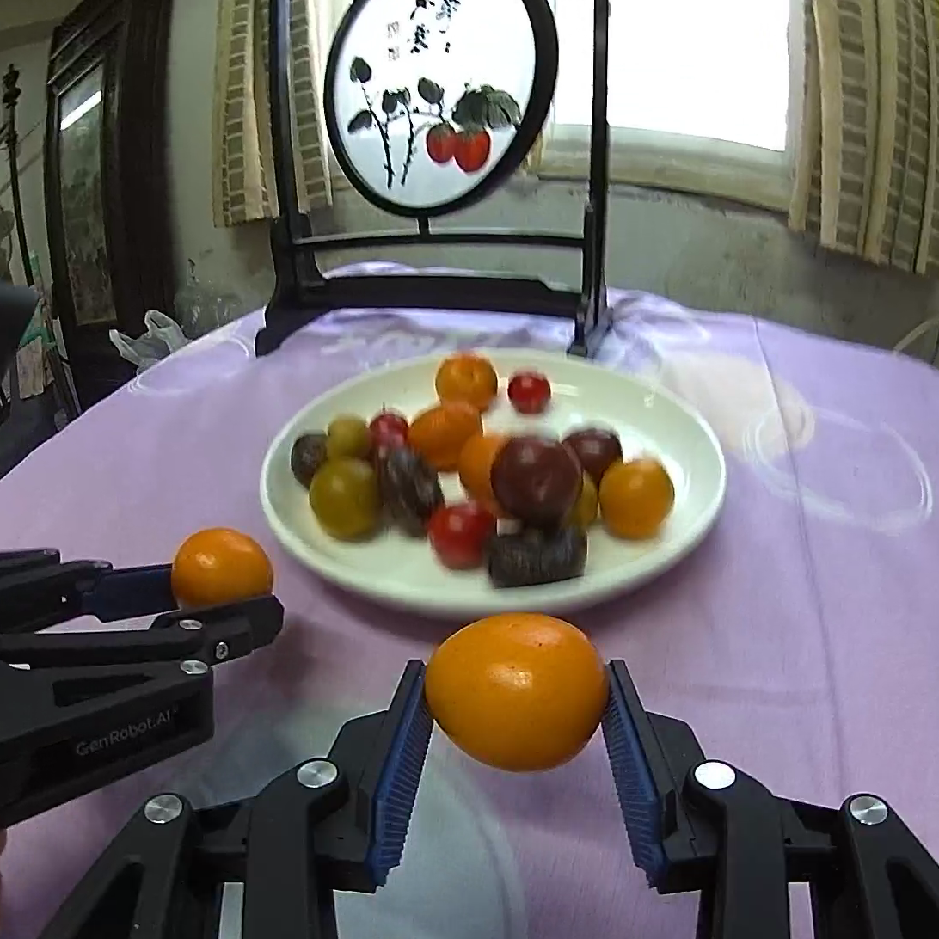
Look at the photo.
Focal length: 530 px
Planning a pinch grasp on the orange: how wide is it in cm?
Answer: 4.0 centimetres
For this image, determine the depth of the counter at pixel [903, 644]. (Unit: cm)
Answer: 20.8 centimetres
